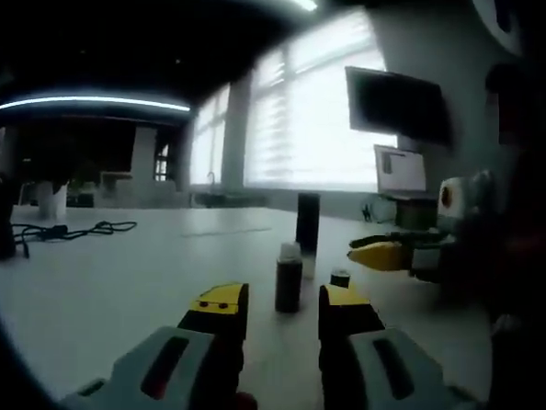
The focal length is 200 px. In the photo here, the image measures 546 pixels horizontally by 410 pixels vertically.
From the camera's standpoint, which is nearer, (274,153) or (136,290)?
(136,290)

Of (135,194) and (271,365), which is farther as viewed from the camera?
(135,194)

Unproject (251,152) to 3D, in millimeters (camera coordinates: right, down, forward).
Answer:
(-251, -614, 2205)

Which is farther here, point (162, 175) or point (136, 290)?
point (162, 175)

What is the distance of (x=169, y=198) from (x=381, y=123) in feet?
5.24

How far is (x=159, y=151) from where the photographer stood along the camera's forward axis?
13.589 feet

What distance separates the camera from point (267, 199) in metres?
2.01

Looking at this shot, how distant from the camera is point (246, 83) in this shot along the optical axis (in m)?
2.33

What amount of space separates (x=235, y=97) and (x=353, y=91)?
7.158 ft

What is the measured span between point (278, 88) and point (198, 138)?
7.177ft

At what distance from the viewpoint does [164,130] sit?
4162 mm

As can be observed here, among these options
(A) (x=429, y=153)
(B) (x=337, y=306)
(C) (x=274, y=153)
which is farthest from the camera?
(C) (x=274, y=153)

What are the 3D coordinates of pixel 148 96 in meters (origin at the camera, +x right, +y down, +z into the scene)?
(-2.209, -1.917, 2.529)

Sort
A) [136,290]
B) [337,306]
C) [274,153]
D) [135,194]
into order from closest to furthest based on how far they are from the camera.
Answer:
[337,306]
[136,290]
[135,194]
[274,153]

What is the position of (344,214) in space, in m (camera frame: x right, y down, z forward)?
(0.516, 0.070, 1.350)

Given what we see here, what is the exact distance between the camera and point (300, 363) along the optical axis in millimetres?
112

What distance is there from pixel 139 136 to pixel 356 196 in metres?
4.69

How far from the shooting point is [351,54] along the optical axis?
1170mm

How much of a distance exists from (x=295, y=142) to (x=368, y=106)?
0.94m

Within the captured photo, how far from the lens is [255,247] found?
0.43 meters

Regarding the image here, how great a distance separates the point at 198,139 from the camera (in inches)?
135.74

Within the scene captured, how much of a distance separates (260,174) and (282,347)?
201.7 centimetres

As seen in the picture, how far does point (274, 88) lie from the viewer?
1908 mm
